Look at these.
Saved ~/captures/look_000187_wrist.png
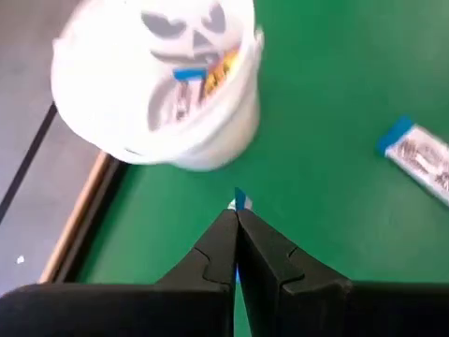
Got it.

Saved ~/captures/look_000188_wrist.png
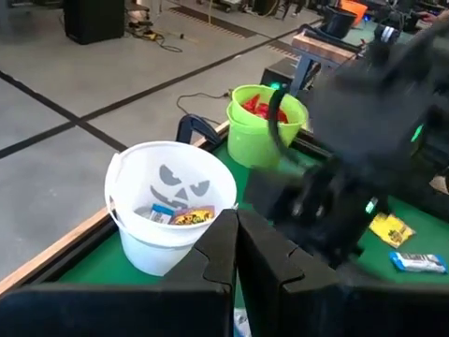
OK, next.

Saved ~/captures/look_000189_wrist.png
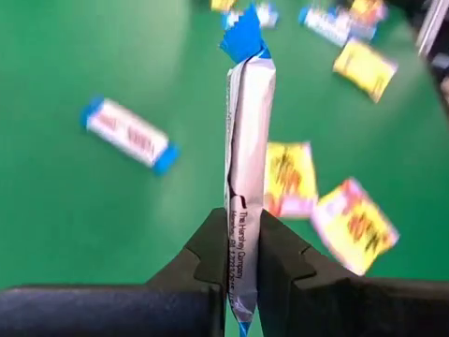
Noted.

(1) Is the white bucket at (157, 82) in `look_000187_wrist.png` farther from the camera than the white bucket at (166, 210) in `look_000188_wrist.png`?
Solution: Nope.
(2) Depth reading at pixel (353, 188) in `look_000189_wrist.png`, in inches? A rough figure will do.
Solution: 13
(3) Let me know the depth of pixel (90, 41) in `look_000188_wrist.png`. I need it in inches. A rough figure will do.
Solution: 119
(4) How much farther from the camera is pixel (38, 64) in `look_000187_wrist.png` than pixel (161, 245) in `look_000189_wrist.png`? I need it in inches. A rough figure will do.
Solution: 61
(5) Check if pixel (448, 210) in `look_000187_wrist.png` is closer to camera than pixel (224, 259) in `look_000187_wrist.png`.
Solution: Nope.
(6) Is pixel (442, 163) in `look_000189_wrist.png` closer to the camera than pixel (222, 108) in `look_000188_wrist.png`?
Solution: Yep.
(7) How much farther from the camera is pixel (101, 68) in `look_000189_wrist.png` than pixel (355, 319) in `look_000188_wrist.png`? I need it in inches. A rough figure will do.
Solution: 11
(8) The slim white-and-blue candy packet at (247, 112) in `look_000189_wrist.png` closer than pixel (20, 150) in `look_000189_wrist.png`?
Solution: Yep.
